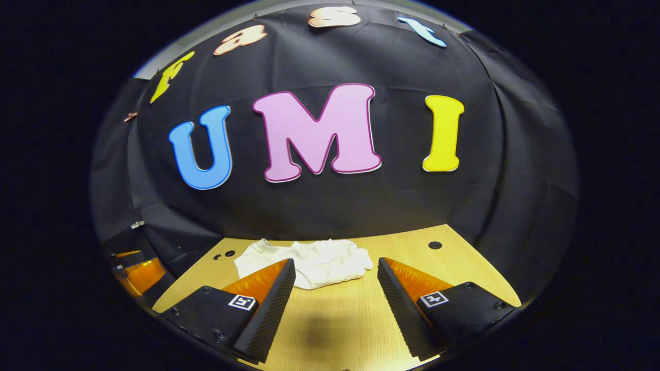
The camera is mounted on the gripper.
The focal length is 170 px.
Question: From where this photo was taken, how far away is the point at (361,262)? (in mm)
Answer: 483 mm

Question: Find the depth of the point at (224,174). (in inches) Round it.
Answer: 19 in

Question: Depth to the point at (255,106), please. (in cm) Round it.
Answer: 40 cm

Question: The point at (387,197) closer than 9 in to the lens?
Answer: no

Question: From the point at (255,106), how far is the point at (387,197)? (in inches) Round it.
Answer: 22 in

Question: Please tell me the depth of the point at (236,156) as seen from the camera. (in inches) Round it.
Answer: 18 in

